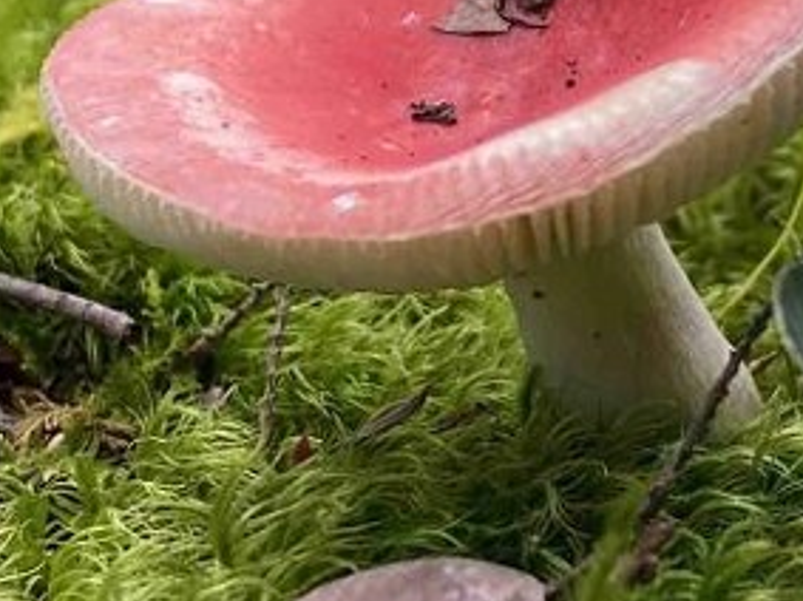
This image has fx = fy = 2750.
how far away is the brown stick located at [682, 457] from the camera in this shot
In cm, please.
approx. 16.2 centimeters

